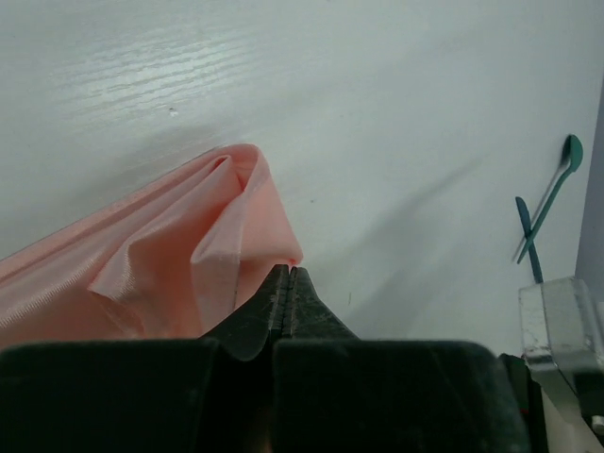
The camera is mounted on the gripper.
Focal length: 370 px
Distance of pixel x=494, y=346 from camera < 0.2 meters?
no
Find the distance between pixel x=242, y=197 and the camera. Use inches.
~6.5 inches
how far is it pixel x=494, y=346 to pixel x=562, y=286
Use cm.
~34.3 centimeters
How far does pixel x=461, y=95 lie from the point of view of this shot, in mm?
~271 millimeters
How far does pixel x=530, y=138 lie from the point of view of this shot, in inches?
~14.5 inches
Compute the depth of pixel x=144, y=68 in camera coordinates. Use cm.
~13.4 centimeters
